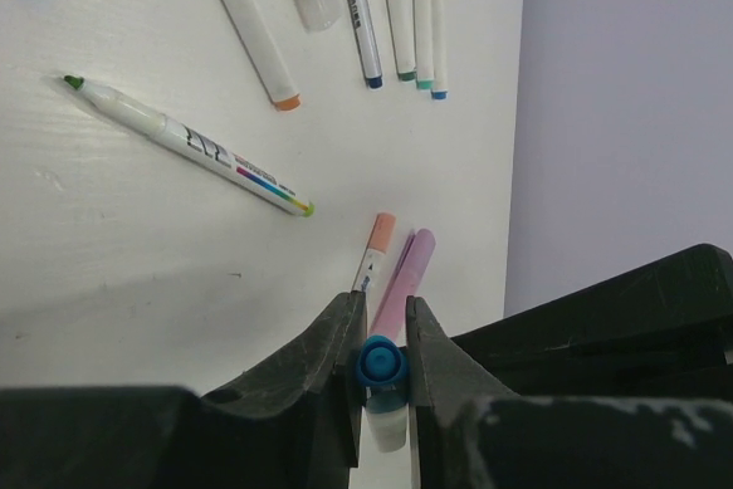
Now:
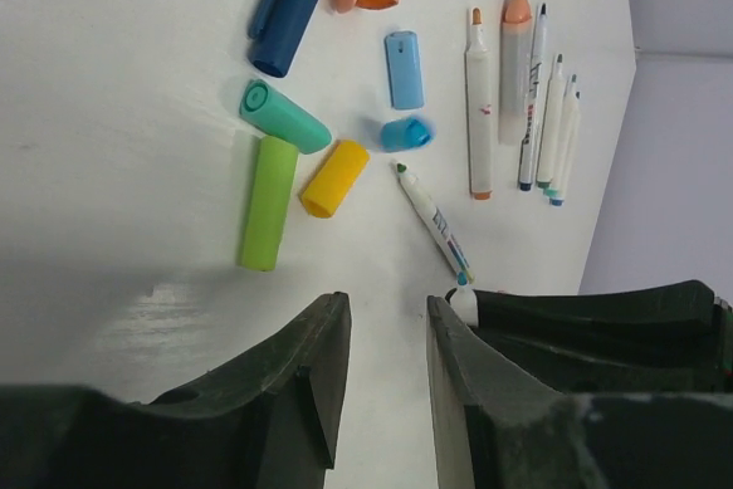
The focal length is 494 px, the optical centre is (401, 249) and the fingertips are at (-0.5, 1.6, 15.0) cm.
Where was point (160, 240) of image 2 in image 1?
out of view
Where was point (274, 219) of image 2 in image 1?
out of view
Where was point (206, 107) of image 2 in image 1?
out of view
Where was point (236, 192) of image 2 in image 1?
out of view
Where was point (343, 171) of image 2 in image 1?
out of view
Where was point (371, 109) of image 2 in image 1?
out of view
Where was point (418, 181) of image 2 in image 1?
[122, 96]
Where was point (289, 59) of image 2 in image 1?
out of view
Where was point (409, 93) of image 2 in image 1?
out of view
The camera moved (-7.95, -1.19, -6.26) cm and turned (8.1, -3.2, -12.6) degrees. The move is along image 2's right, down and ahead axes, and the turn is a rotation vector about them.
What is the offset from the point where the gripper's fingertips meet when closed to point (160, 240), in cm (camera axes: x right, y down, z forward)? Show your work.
Same point in image 1: out of view, so can't triangulate
Depth ≈ 13.2 cm
Right of the camera = (x − centre x) × depth ÷ focal length = (160 − 401) × 13.2 ÷ 494 = -6.4 cm
Down from the camera = (y − centre y) × depth ÷ focal length = (240 − 249) × 13.2 ÷ 494 = -0.2 cm
Offset = (right, down, depth) − fingertips = (-6.4, -0.2, 13.2) − (-0.5, 1.6, 15.0) = (-5.9, -1.8, -1.8) cm
Would the fingertips close on that exact spot? no
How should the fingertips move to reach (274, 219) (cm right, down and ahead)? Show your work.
Same point in image 1: out of view, so can't triangulate
Depth ≈ 15.6 cm
Right of the camera = (x − centre x) × depth ÷ focal length = (274 − 401) × 15.6 ÷ 494 = -4.0 cm
Down from the camera = (y − centre y) × depth ÷ focal length = (219 − 249) × 15.6 ÷ 494 = -0.9 cm
Offset = (right, down, depth) − fingertips = (-4.0, -0.9, 15.6) − (-0.5, 1.6, 15.0) = (-3.5, -2.5, 0.6) cm
Would the fingertips close on that exact spot? no
